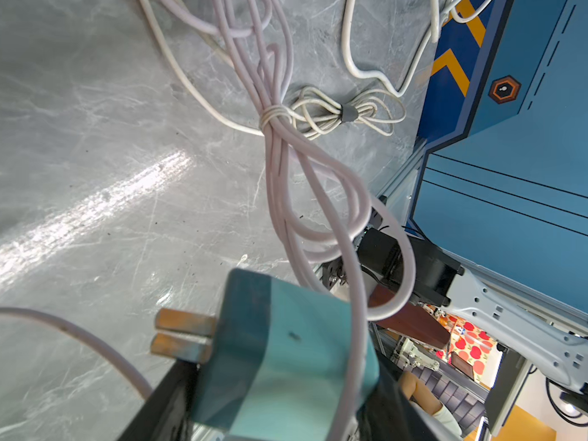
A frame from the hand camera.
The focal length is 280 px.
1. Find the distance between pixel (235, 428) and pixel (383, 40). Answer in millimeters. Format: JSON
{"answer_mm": 365}
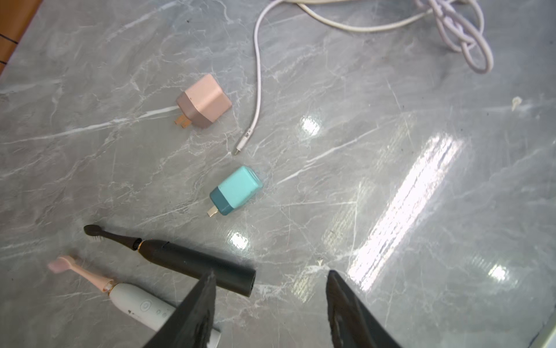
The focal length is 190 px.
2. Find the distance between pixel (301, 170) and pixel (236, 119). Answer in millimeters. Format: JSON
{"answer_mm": 96}
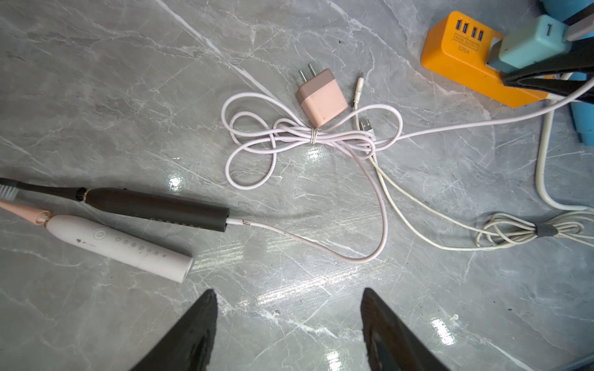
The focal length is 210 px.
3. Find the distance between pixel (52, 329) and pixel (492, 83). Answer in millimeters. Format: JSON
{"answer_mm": 564}
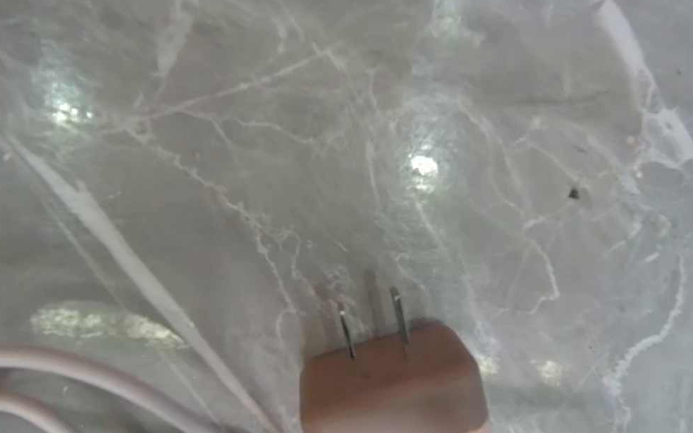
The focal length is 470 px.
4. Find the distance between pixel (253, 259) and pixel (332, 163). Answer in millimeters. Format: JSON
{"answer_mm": 29}
